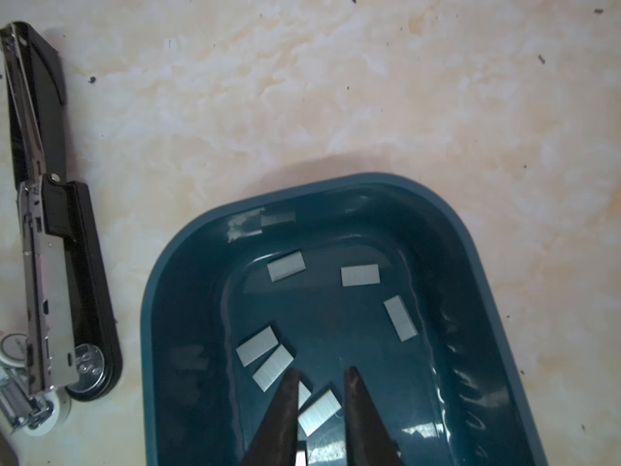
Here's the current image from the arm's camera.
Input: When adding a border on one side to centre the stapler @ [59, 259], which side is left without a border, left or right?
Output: right
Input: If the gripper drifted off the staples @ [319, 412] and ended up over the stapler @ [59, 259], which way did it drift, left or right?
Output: left
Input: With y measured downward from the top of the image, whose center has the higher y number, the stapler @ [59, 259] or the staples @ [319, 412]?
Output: the staples
